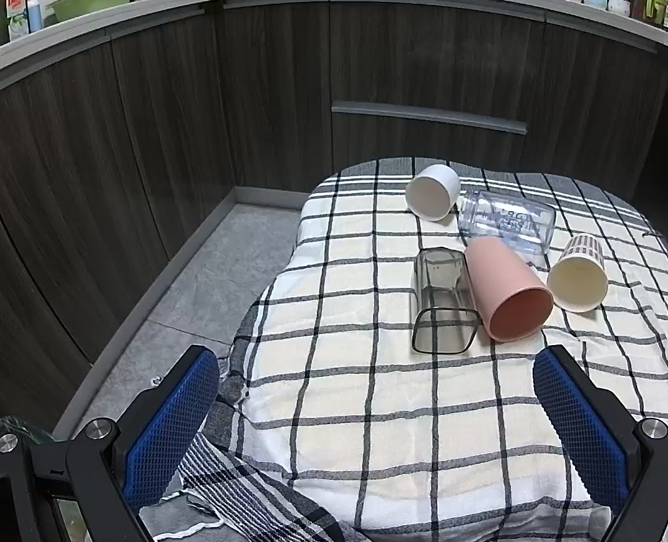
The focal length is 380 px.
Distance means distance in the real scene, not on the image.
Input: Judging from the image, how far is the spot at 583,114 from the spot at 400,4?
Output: 616 mm
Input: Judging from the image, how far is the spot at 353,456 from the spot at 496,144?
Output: 1023 mm
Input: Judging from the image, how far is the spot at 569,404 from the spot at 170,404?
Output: 100 mm
